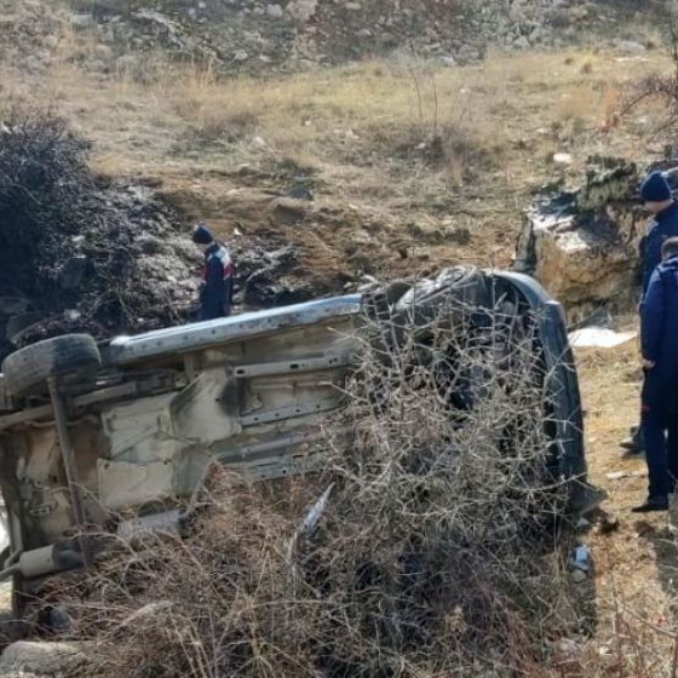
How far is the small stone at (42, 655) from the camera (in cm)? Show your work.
Opposite edges: (0, 655), (83, 657)
Real span ≈ 33.6 cm
Span in the image = √((83 - 0)² + (657 - 655)²) = 83 px
Focal length ≈ 1010 px
Distance = focal length × real span / span in the image = 1010 × 33.6 / 83 = 408.9 cm
